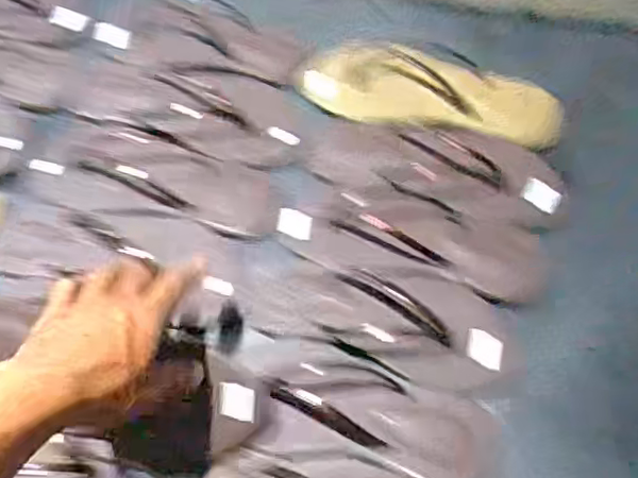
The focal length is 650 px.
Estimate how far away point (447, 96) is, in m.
0.619
